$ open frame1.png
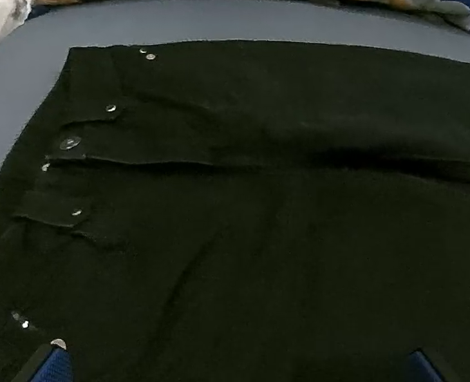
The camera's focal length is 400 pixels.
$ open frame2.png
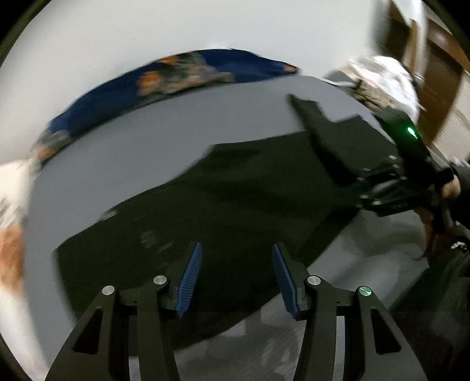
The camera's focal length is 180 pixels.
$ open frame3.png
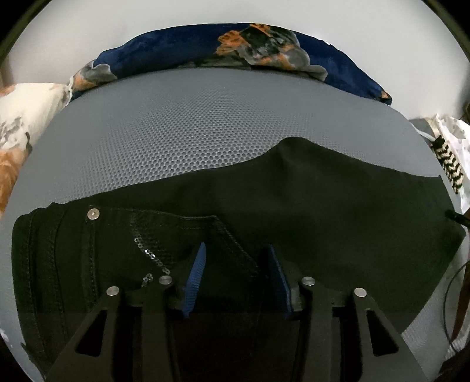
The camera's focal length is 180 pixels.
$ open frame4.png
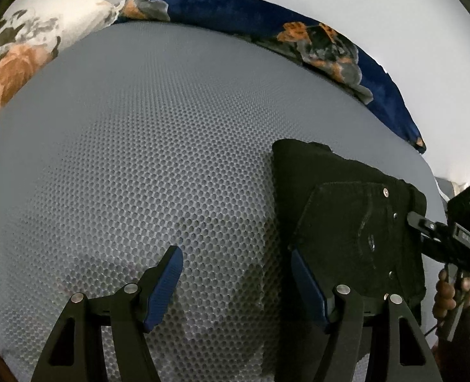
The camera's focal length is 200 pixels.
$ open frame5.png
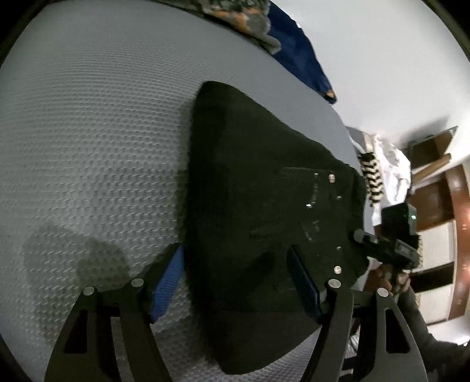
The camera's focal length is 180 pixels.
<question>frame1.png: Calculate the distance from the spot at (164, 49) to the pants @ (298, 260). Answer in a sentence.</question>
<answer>The spot at (164, 49) and the pants @ (298, 260) are 28.9 centimetres apart.</answer>
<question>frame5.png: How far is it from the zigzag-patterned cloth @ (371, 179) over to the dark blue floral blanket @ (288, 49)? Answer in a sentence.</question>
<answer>The direct distance between the zigzag-patterned cloth @ (371, 179) and the dark blue floral blanket @ (288, 49) works out to 73.0 centimetres.</answer>
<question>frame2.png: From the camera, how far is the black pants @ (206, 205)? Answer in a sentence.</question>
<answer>Relative to the camera, the black pants @ (206, 205) sit at a depth of 24.0 centimetres.</answer>
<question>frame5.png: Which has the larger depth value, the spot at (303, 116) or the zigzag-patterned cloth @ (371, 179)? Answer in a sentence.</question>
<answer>Given the spot at (303, 116) and the zigzag-patterned cloth @ (371, 179), the farther one from the lens is the zigzag-patterned cloth @ (371, 179).</answer>
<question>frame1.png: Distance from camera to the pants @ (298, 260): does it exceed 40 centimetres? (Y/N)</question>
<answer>N</answer>
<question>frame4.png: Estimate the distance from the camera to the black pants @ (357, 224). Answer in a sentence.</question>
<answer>Seen from the camera, the black pants @ (357, 224) lie at a depth of 13.5 centimetres.</answer>
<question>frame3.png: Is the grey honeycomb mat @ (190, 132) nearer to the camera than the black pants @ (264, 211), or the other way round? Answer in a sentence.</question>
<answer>Measured from the camera, the closer of the black pants @ (264, 211) and the grey honeycomb mat @ (190, 132) is the black pants.</answer>
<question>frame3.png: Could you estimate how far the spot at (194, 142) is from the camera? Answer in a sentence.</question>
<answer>The camera is separated from the spot at (194, 142) by 19.2 centimetres.</answer>
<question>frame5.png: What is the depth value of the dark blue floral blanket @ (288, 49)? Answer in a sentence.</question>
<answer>Seen from the camera, the dark blue floral blanket @ (288, 49) lies at a depth of 31.8 centimetres.</answer>
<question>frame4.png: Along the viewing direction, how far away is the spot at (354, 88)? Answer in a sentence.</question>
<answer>The estimated depth of the spot at (354, 88) from the camera is 37.8 centimetres.</answer>
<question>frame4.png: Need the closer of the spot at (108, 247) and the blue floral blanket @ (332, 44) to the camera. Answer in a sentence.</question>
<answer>Of the spot at (108, 247) and the blue floral blanket @ (332, 44), the one in front from the camera's view is the spot at (108, 247).</answer>
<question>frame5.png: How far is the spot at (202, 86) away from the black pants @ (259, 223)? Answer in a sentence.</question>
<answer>The Euclidean distance from the spot at (202, 86) to the black pants @ (259, 223) measures 14.6 centimetres.</answer>
